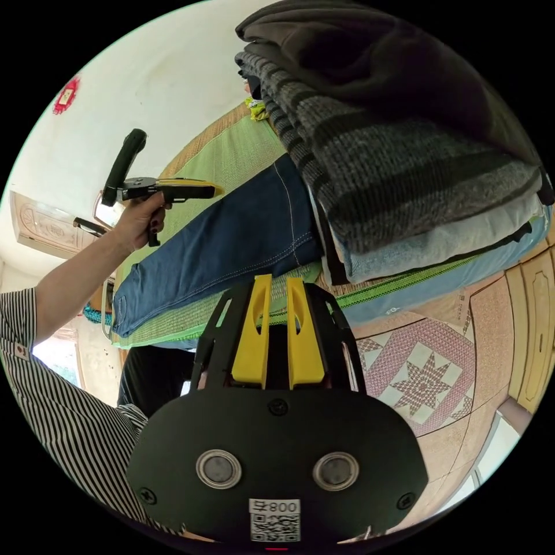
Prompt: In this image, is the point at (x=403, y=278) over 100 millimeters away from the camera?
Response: yes

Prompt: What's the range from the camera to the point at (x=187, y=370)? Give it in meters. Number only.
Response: 0.600

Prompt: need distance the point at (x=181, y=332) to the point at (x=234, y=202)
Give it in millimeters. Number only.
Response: 320

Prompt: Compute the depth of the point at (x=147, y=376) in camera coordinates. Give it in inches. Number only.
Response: 16.2

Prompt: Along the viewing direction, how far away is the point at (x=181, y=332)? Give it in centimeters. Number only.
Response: 34.1

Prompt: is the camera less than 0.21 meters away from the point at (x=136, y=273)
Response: no

